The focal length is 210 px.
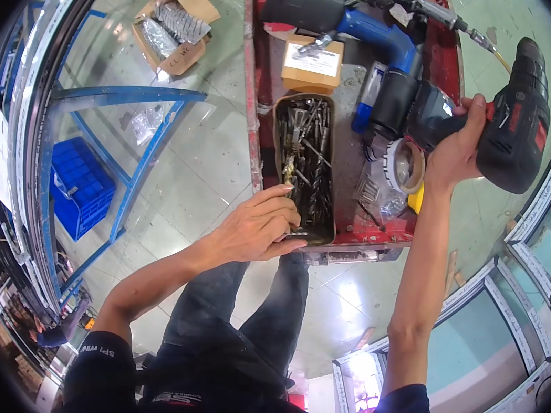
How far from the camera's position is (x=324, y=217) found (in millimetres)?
367

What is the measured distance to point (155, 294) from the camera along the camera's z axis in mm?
273

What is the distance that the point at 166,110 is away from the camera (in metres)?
0.898

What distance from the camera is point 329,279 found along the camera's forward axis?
1.299 metres

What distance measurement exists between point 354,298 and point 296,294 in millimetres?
1037

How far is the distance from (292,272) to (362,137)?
0.458 metres

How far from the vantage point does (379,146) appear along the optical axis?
1.076 ft

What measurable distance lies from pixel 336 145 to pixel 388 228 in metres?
0.197

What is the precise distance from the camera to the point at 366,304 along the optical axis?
1.387 m

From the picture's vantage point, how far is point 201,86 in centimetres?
83.4

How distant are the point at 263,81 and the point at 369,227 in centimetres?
33.1

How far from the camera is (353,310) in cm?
141.2

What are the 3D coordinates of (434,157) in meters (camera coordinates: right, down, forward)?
(0.179, -0.054, 0.185)

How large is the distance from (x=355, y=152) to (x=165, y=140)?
0.998 meters

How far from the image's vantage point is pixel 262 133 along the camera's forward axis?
32.0cm

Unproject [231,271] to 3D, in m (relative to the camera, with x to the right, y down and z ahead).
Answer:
(-0.126, 0.184, 0.574)

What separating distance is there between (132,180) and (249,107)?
94.3cm

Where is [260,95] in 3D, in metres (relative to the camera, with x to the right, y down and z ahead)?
(-0.026, -0.176, 0.304)
